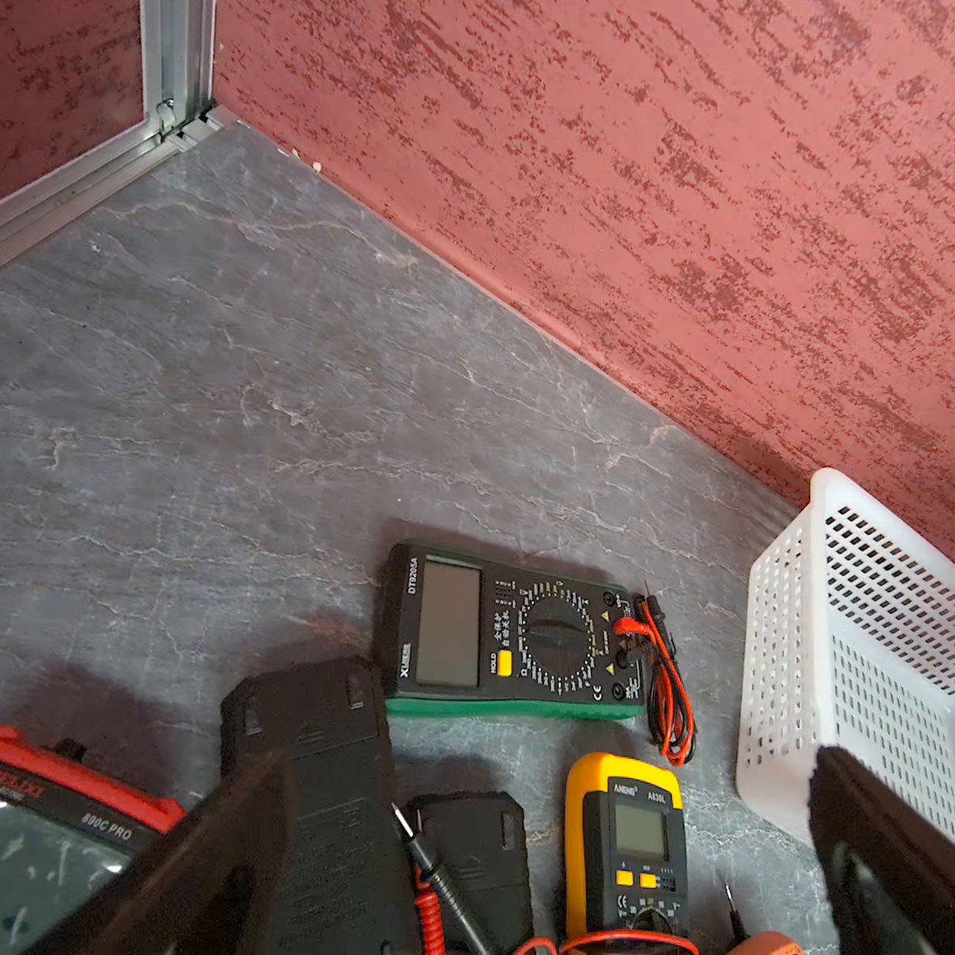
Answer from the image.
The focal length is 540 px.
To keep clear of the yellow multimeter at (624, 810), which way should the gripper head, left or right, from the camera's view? left
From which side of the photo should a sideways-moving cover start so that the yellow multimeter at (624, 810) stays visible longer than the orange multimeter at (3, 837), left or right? left
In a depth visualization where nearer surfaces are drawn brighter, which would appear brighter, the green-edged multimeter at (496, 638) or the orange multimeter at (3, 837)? the orange multimeter
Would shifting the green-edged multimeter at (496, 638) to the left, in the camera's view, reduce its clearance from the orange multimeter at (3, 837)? yes
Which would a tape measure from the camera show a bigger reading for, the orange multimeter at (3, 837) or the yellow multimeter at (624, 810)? the yellow multimeter
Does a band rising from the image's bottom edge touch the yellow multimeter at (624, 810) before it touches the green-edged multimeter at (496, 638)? yes
